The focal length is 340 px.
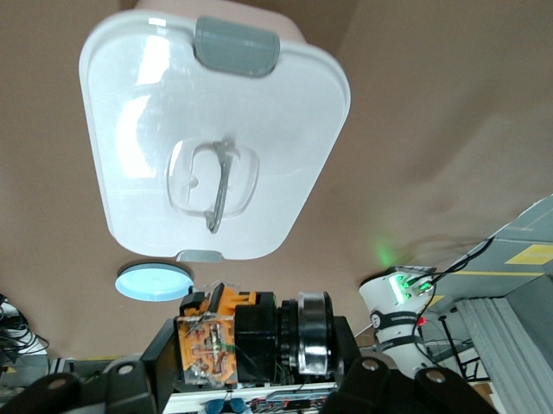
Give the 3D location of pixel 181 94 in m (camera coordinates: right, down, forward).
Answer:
(-0.081, -0.096, 0.281)

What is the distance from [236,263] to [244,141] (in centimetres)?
54.8

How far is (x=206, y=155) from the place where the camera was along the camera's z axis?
0.340m

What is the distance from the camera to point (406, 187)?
67.6 cm

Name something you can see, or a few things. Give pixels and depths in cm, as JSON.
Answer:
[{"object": "box lid", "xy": [216, 138], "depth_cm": 32.4}, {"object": "switch", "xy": [207, 341], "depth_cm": 13.8}]

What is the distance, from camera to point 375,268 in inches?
37.83

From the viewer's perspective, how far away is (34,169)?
518mm

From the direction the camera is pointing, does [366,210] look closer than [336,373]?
No

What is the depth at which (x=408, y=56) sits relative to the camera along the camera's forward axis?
448 millimetres

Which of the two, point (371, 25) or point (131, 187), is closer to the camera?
point (131, 187)

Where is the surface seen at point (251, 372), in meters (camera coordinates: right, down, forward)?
(-0.011, 0.069, 0.139)

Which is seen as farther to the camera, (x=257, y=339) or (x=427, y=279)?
(x=427, y=279)

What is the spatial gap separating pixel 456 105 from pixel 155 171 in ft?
1.516

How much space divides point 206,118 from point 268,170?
9.2 centimetres

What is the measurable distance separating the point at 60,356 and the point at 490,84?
152.4 cm

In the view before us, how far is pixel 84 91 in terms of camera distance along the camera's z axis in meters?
0.273

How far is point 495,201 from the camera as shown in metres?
0.758

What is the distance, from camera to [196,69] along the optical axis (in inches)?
10.45
